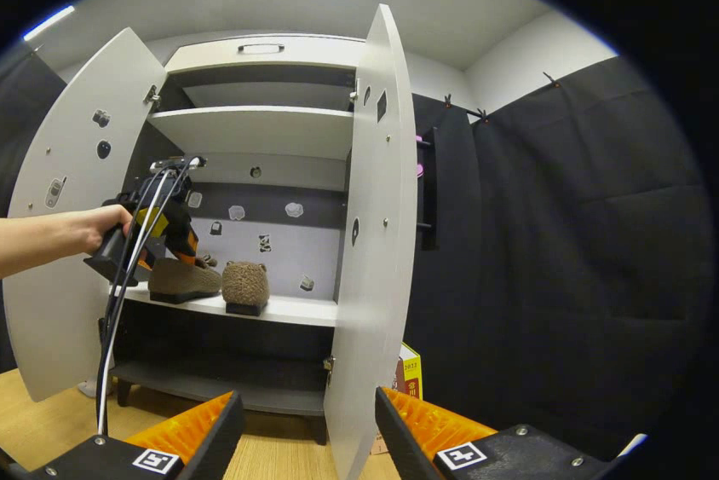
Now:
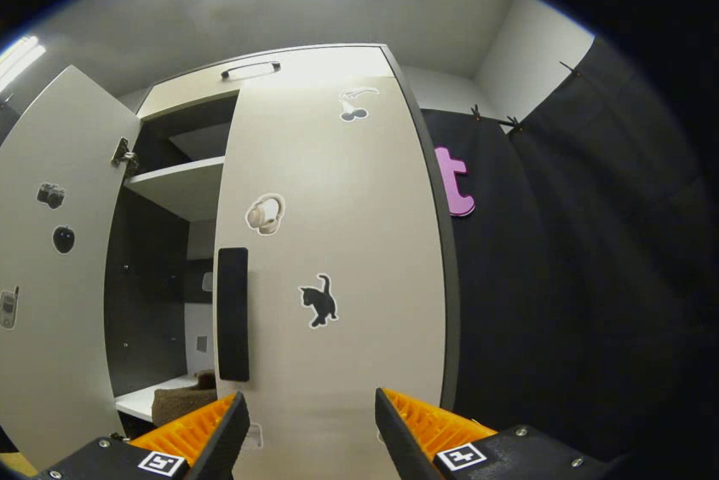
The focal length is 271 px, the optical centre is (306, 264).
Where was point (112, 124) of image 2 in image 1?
[147, 73]
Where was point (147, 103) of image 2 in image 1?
[173, 61]
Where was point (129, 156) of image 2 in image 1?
[155, 98]
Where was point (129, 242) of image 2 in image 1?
[142, 163]
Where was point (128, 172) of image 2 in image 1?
[152, 109]
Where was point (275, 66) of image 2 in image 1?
[280, 47]
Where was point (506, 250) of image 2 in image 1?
[445, 216]
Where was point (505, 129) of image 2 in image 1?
[471, 118]
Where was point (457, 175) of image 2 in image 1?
[419, 148]
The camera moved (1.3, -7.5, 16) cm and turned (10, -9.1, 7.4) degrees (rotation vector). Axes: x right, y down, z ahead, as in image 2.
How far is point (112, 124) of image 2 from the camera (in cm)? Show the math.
Match in image 1: (147, 73)
Lens distortion: too large to triangulate
Estimated depth ≈ 31.5 cm
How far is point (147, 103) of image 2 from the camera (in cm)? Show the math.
Match in image 1: (173, 61)
Lens distortion: too large to triangulate
Estimated depth ≈ 40.2 cm
